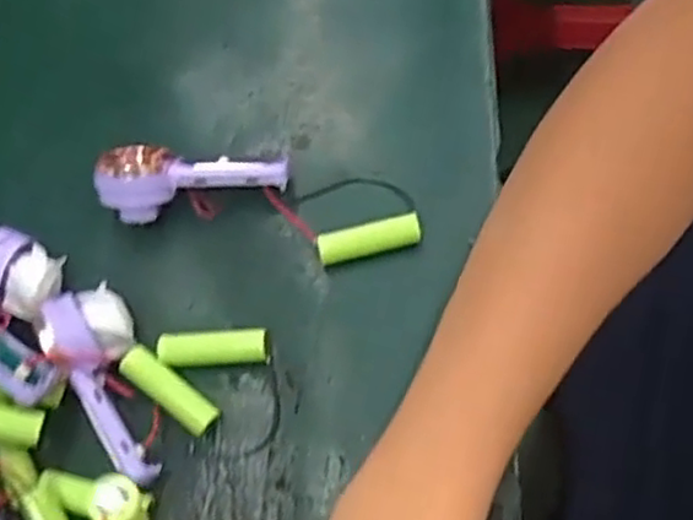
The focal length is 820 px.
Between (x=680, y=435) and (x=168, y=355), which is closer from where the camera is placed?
(x=168, y=355)

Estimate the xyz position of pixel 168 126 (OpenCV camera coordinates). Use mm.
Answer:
(-95, -72, 439)

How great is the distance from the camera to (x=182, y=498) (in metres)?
0.366

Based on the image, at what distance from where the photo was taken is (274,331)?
0.389m

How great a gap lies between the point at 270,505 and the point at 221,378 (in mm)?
62

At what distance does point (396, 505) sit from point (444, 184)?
0.163 metres

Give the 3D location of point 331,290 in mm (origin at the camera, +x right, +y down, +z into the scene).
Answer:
(-7, 14, 392)

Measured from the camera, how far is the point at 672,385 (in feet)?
1.766

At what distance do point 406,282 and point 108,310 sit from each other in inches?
5.44

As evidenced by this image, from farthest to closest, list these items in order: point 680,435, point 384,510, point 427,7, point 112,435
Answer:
point 680,435 > point 427,7 > point 112,435 > point 384,510

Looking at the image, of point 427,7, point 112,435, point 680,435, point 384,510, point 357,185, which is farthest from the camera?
point 680,435

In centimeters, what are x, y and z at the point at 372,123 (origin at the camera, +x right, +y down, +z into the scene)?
(1.4, -7.2, 42.7)

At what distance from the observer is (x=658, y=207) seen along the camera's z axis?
0.326m

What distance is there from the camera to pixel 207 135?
0.433 meters

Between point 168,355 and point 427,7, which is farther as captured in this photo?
point 427,7

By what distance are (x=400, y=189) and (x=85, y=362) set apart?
0.553 ft

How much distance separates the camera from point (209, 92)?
43.6 centimetres

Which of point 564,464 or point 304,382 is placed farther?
point 564,464

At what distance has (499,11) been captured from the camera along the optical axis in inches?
44.58

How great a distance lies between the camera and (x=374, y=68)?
1.453 ft

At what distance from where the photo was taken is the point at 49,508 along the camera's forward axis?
34.8cm

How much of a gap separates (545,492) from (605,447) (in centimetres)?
5.1
